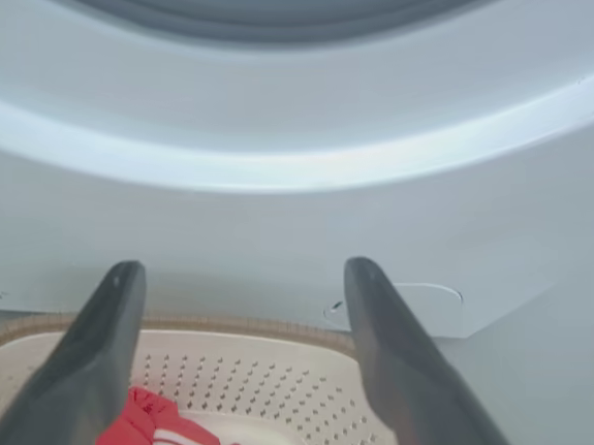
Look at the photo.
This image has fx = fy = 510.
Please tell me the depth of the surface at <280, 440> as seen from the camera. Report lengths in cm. 42.2 centimeters.
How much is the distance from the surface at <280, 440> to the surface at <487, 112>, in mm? 306 millimeters.
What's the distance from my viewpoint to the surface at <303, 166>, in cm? 28.7 centimeters.
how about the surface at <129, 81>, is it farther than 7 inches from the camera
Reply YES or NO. YES.
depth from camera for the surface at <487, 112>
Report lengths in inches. 10.6 inches.
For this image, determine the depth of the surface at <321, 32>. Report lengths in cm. 22.5 centimeters.
